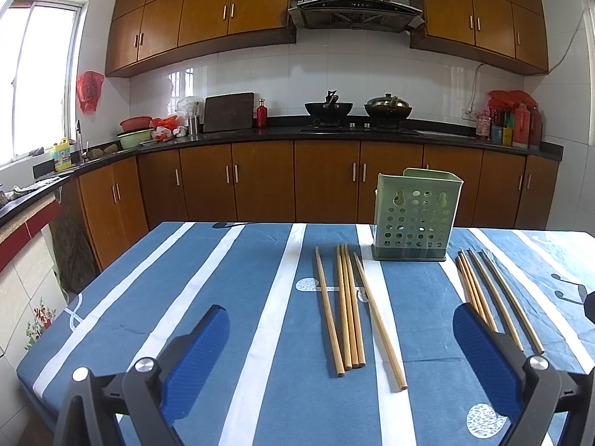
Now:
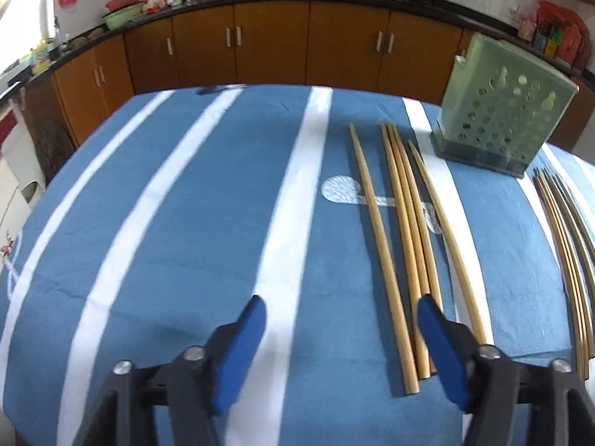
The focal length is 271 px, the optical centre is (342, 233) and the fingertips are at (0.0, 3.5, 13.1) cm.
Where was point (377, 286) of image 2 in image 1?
[323, 329]
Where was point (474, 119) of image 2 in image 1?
[392, 229]
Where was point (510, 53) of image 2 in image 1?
[402, 178]
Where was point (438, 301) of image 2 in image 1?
[359, 335]
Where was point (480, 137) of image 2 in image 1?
[400, 240]
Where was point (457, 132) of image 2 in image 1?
[383, 240]
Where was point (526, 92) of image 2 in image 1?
[422, 200]
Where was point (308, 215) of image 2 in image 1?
[286, 298]
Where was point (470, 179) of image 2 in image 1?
[397, 270]
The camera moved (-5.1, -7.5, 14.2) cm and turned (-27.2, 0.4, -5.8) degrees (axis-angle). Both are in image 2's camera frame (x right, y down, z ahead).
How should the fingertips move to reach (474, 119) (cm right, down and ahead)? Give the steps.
Same point in image 1: (392, 229)
Lens distortion: too large to triangulate
Depth ≈ 23.8 cm
Right of the camera ≈ 13.7 cm
Down from the camera ≈ -11.7 cm
From the fingertips = (right, down, depth) - fingertips = (13.7, -11.7, 23.8) - (0.0, 3.5, 13.1) = (13.7, -15.2, 10.7) cm
Would the fingertips close on that exact spot? no
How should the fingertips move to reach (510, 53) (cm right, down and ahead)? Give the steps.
Same point in image 1: (402, 178)
Lens distortion: too large to triangulate
Depth ≈ 16.8 cm
Right of the camera ≈ 15.2 cm
Down from the camera ≈ -16.3 cm
From the fingertips = (right, down, depth) - fingertips = (15.2, -16.3, 16.8) - (0.0, 3.5, 13.1) = (15.2, -19.8, 3.7) cm
Would the fingertips close on that exact spot? no
